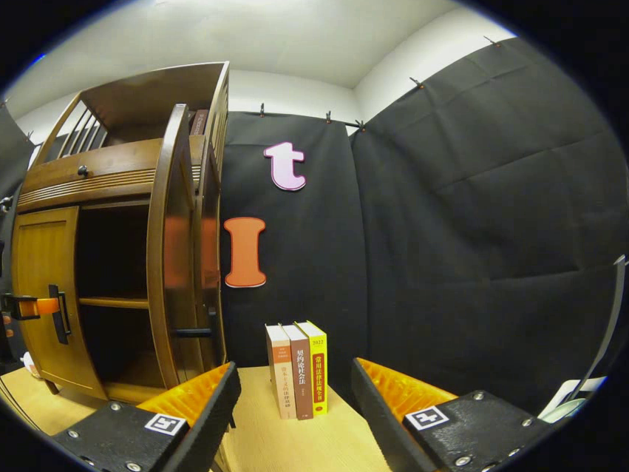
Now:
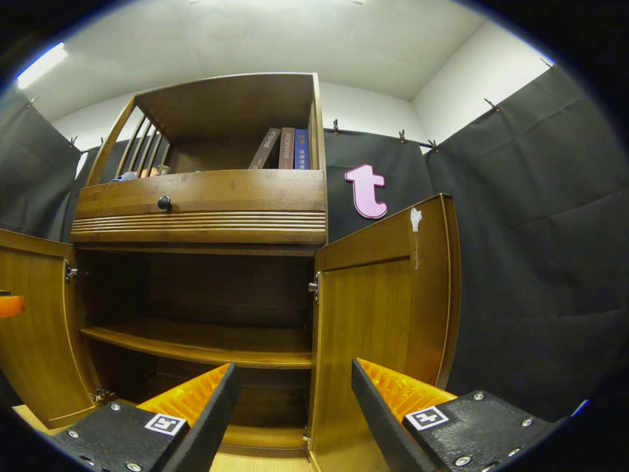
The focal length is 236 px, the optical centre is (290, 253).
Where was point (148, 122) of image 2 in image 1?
[89, 114]
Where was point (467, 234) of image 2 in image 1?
[388, 202]
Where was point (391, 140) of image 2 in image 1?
[316, 120]
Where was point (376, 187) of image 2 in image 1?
[295, 162]
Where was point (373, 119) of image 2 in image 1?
[308, 104]
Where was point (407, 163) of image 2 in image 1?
[330, 141]
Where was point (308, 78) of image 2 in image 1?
[219, 66]
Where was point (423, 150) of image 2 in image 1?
[350, 129]
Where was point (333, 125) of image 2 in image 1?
[260, 108]
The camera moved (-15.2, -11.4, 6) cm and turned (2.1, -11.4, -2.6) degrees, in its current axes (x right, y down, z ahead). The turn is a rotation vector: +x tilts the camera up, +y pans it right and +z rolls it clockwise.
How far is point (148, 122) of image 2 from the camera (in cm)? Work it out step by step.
Match in image 1: (89, 114)
Lens distortion: too large to triangulate
Estimated depth ≈ 65.4 cm
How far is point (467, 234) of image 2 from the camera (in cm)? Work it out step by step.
Match in image 1: (388, 202)
Lens distortion: too large to triangulate
Estimated depth ≈ 90.1 cm
